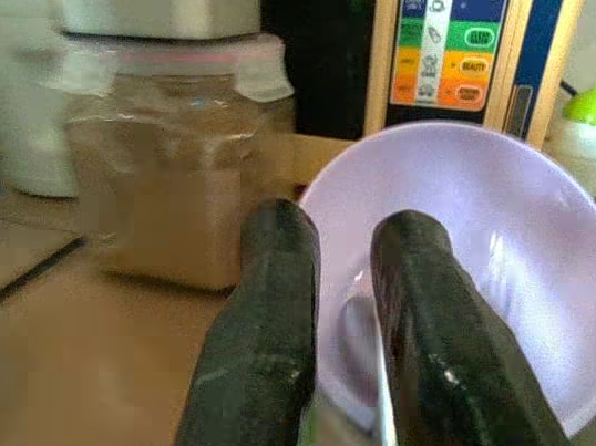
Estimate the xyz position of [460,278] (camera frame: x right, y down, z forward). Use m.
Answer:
(0.026, 0.009, 0.072)

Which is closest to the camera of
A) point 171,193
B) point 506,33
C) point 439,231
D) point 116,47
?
point 439,231

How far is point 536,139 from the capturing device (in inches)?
12.55

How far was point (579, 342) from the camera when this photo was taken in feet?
0.617

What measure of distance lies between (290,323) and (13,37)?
36.6cm

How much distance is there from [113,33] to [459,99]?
0.736 ft

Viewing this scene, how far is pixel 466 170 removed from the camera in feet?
0.730

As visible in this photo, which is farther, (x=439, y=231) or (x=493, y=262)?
(x=493, y=262)

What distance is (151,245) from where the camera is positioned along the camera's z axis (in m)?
0.264

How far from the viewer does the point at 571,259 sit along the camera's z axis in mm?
203

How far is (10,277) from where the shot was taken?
29.6 centimetres

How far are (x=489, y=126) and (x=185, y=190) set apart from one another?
0.217 metres

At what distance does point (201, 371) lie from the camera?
0.196 feet

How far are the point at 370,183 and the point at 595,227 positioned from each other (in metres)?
0.102

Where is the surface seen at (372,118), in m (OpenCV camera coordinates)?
(0.056, -0.078, 0.332)

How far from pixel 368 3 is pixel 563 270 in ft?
0.689

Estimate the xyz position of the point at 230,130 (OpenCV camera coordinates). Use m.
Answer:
(-0.035, -0.048, 0.231)

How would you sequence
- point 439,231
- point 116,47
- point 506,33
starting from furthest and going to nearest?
point 506,33 > point 116,47 > point 439,231

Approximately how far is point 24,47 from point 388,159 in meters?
0.286

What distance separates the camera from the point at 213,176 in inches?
9.31

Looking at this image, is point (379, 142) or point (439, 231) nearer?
point (439, 231)

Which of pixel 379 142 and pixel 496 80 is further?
pixel 496 80

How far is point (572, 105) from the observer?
0.367 m
